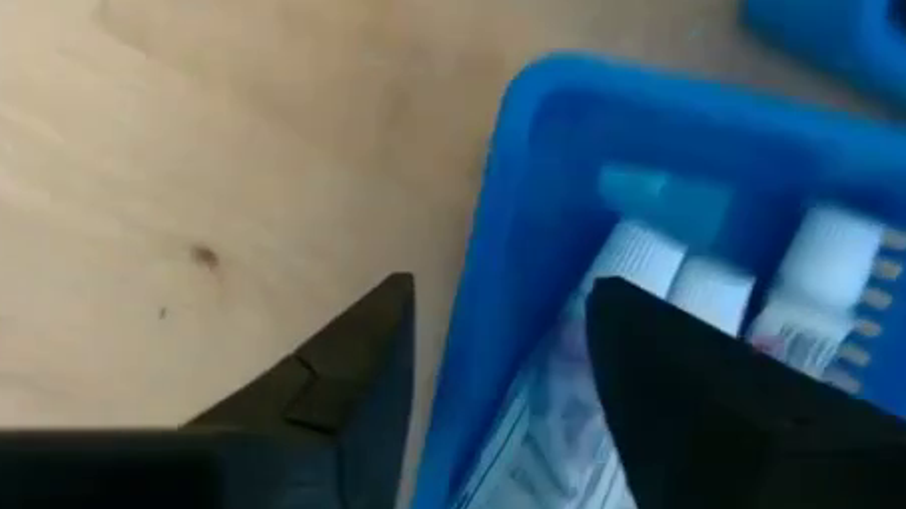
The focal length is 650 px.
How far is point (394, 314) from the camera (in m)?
0.087
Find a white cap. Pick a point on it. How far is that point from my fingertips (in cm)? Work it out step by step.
Where the fingertips would meet: at (497, 297), depth ≈ 10.9 cm
White cap: at (825, 272), depth ≈ 14.2 cm
Forward = object depth − fingertip depth = 14.2 − 10.9 = 3.3 cm
Right of the fingertips ≈ 7.6 cm
Down from the fingertips ≈ 0.0 cm
Distance = √(forward² + right² + down²) = √(3.3² + 7.6² + 0.0²) = 8.3 cm
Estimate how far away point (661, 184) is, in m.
0.149
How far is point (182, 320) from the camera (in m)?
0.147
